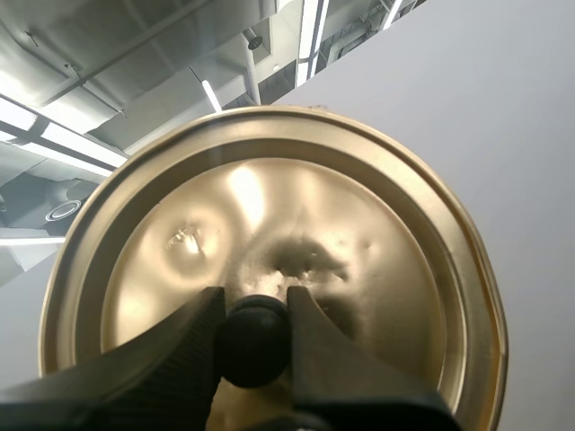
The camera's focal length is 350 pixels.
the surface at column 146, row 115 distance from viewpoint = 812 mm
farther object (the surface at column 552, row 195 | the surface at column 47, row 164) = the surface at column 47, row 164
distance from camera to the surface at column 501, row 104 = 443 mm
straight-line distance the surface at column 532, row 127 to the surface at column 320, row 81 = 280 mm
